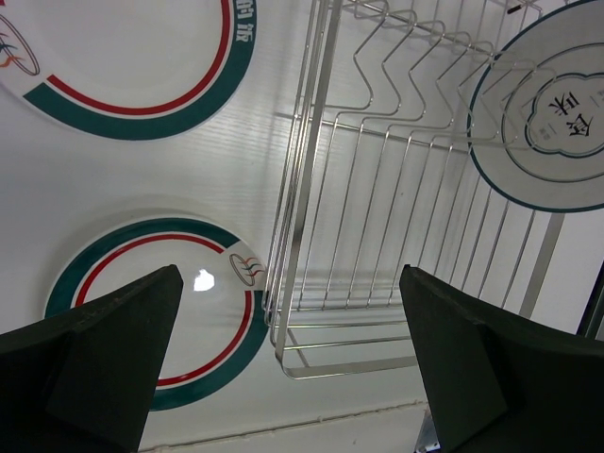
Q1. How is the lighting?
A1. Rather dim

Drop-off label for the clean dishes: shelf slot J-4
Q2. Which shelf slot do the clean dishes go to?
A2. Slot J-4

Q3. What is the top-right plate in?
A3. A metal wire rack

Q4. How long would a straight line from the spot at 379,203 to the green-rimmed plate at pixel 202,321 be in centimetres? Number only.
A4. 23.1

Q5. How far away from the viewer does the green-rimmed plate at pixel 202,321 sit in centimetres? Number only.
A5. 37.1

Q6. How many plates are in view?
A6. There are three plates.

